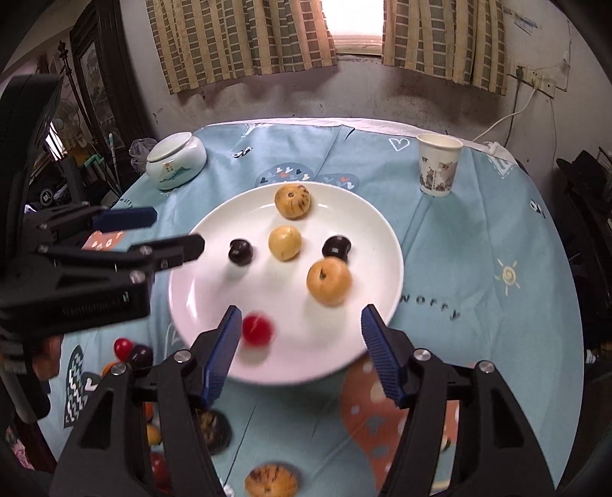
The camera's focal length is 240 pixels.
> What distance is the white plate near (367, 229) from the camera at?
Close to 26.3 cm.
> How far would I have to move to get from the white plate near (367, 229) to the small red fruit near (257, 329) in a straight line?
Roughly 16.2 cm.
> What depth does the camera see the orange fruit near (329, 281) at?
Its depth is about 21.1 cm.
> Could you work out the distance between the orange fruit near (329, 281) and pixel (238, 374)?
Roughly 11.4 cm in a straight line.
> Measure pixel (217, 372) to pixel (184, 239), straight line.
I'd say 8.4 cm.
> Given pixel (217, 372) and pixel (238, 374), return the one farther from the camera.
Pixel (238, 374) is the more distant one.
> In this image, is the small red fruit near (257, 329) over 10 cm away from the camera?
Yep.
> Tell me by how much pixel (148, 218) is farther from the camera than pixel (207, 399).
That's about 10.4 cm.
